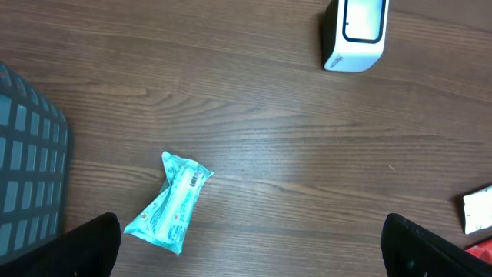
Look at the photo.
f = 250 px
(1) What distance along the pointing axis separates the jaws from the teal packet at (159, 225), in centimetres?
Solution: Around 17.8 centimetres forward.
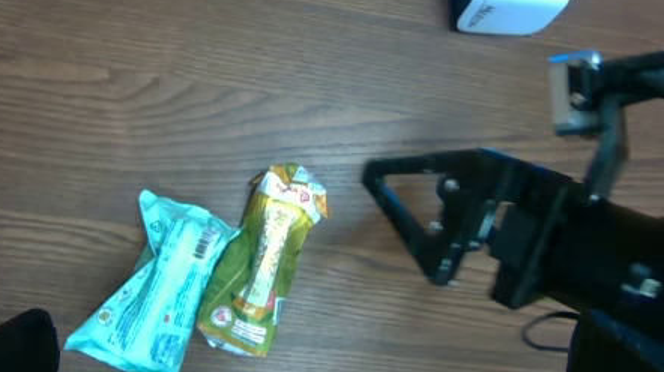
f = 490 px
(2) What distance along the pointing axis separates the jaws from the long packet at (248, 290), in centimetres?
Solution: Around 20.3 centimetres forward.
